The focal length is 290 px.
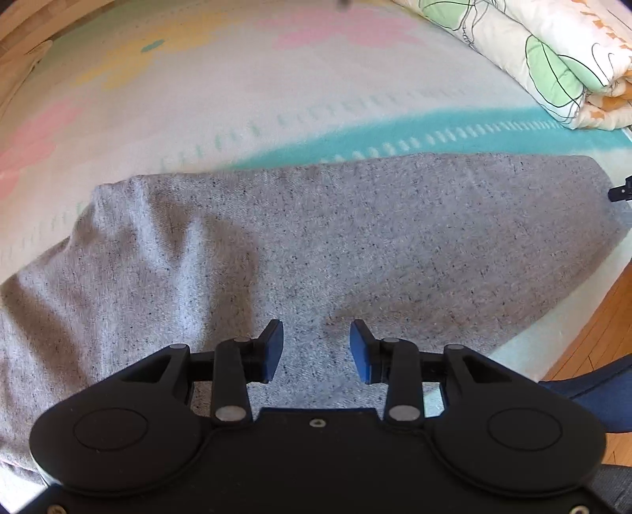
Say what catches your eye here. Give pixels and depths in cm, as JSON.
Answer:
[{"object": "bed blanket", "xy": [236, 99], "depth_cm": 30.4}]

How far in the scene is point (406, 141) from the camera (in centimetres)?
27.8

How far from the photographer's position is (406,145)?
275 mm

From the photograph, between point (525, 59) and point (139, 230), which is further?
point (525, 59)

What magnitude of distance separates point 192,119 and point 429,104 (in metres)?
0.28

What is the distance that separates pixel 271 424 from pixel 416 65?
1.549 ft

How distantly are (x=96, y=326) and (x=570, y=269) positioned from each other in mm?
438

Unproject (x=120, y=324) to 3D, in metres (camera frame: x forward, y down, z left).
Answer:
(0.188, 0.049, 0.155)

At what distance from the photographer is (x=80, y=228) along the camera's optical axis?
217mm

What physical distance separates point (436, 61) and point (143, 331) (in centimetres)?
52.2

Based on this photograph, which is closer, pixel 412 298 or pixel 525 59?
pixel 412 298

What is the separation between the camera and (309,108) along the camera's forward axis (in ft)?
0.97

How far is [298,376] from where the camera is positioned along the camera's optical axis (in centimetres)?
18.0

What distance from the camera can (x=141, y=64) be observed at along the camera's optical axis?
34.2 cm

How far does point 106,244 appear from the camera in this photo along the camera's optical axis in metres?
0.21

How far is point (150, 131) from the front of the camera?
281mm

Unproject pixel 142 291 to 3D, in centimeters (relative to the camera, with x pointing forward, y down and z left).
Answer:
(19.9, 2.3, 13.7)

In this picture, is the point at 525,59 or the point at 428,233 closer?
the point at 428,233
